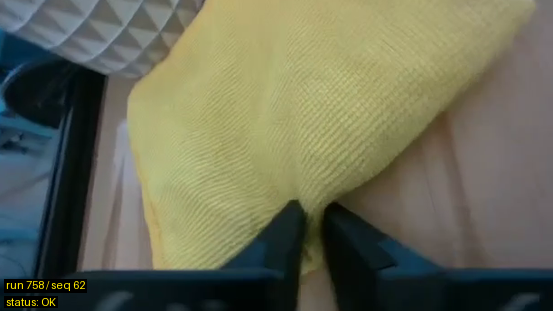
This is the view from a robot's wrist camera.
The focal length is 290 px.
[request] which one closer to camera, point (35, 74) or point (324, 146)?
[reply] point (324, 146)
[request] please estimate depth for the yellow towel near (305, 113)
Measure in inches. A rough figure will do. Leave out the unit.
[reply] 4
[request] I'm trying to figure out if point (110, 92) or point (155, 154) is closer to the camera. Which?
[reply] point (155, 154)
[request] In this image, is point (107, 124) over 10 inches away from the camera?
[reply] No
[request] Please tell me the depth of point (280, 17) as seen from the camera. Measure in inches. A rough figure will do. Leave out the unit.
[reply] 5
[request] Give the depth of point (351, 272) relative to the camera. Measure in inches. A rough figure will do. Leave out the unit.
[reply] 3
